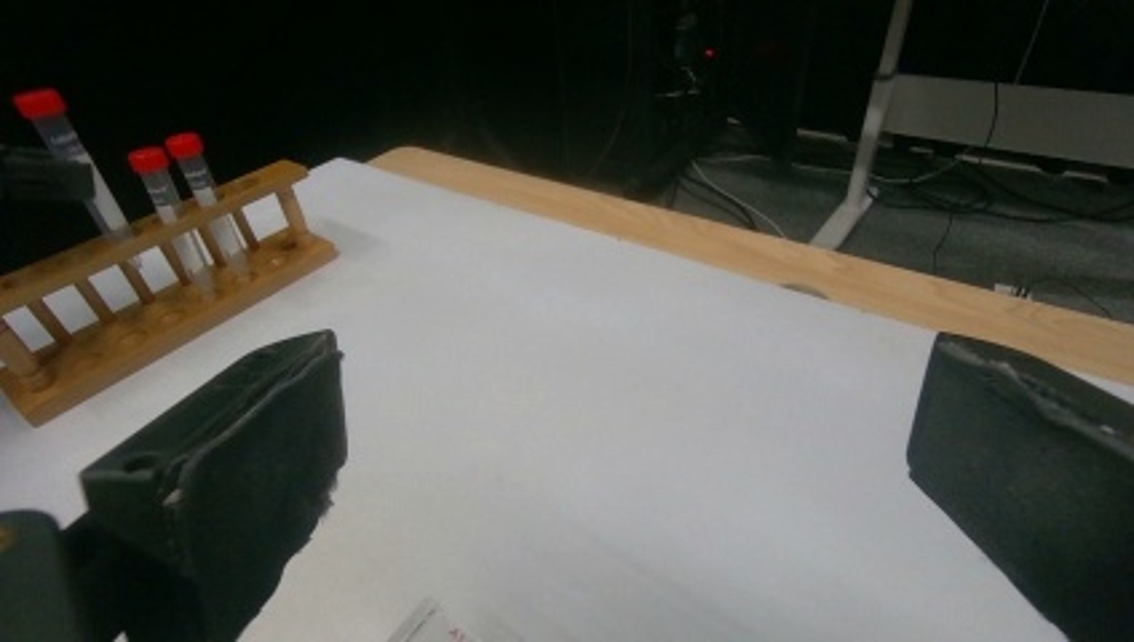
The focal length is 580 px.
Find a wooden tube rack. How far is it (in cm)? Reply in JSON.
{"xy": [52, 378], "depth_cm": 39.3}
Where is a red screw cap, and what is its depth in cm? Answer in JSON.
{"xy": [41, 102], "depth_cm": 34.0}
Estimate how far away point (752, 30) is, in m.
1.821
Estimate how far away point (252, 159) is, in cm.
129.0
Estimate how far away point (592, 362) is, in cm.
38.7
